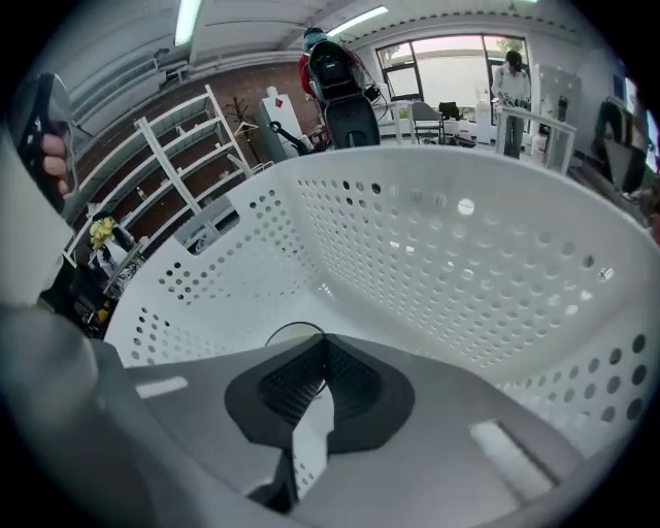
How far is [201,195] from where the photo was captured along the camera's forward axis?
1833mm

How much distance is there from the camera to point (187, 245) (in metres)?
1.876

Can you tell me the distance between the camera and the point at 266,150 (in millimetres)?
2594

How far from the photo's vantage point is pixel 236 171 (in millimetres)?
2103

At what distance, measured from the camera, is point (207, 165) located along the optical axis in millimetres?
2013

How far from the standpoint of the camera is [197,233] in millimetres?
1949

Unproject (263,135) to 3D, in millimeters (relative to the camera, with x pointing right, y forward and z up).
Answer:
(-1253, 2379, 2346)

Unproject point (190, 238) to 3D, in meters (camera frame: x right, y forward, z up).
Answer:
(-2.114, 1.897, 0.305)

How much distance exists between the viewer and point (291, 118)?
7.228ft

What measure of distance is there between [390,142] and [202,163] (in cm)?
360.9

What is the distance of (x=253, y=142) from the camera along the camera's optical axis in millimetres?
2347

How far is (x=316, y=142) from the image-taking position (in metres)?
2.178

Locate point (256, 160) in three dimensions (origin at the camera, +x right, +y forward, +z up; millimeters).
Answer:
(-1344, 2436, 1813)
